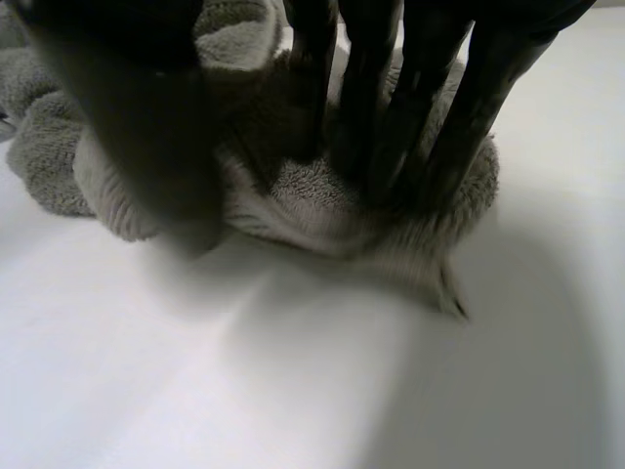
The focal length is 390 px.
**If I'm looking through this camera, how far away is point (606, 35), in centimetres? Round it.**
It's 41 cm away.

